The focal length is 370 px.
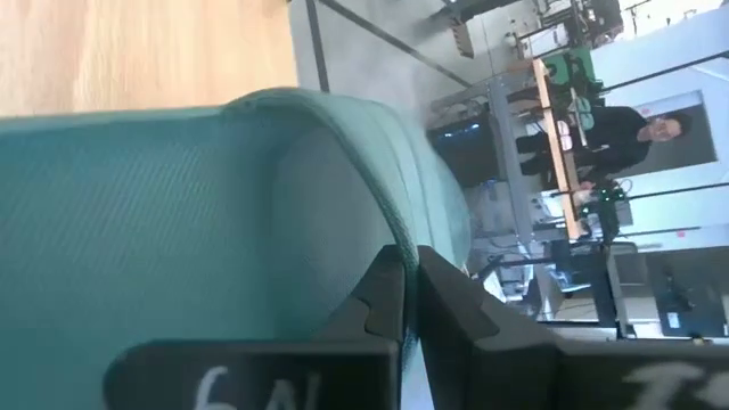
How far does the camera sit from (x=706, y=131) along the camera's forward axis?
8.181ft

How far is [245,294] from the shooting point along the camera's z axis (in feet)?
0.357

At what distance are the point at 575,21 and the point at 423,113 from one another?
1.489 meters

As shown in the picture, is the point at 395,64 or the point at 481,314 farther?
the point at 395,64

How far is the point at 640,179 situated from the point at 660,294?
81.2 cm

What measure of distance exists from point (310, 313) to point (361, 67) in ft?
7.385

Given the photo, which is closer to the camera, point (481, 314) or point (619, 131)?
point (481, 314)

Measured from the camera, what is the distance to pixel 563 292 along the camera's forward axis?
311.5cm

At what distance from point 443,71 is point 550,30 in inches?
35.30

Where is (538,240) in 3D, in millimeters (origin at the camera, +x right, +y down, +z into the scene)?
(1238, 248, 2627)

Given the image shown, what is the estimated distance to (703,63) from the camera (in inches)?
98.99

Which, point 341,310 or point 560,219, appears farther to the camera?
point 560,219

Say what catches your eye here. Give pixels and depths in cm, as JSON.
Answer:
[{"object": "person", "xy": [638, 131], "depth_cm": 256.3}]

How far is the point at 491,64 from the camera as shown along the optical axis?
316.0 centimetres

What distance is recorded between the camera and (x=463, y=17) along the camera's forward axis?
3.190 meters

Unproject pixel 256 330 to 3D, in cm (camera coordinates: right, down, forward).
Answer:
(-3.2, 3.7, 10.9)

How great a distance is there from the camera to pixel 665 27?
265.1cm

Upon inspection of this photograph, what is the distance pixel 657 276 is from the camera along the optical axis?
252.9cm
